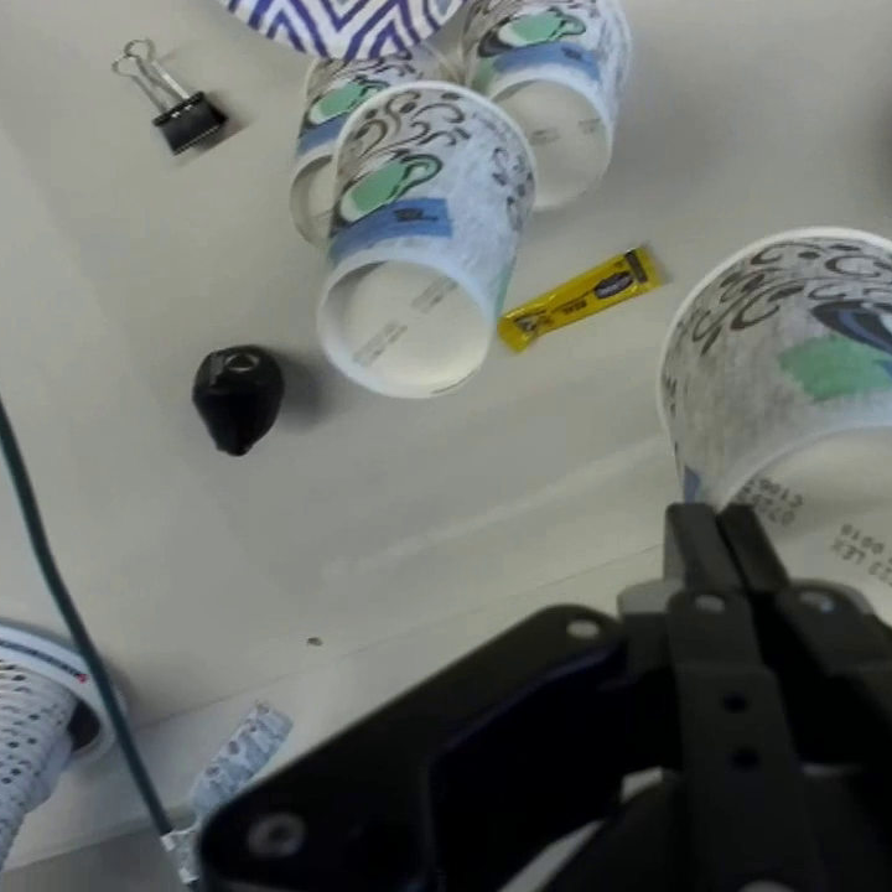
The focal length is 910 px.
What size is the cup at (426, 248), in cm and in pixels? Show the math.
Actual size ≈ 13.0 cm
Opposite edges: (409, 396), (446, 84)
Apparent size = √((446 − 409)² + (396 − 84)²) = 314 px
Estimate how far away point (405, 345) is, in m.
0.331
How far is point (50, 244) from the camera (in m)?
0.552
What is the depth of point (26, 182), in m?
0.524
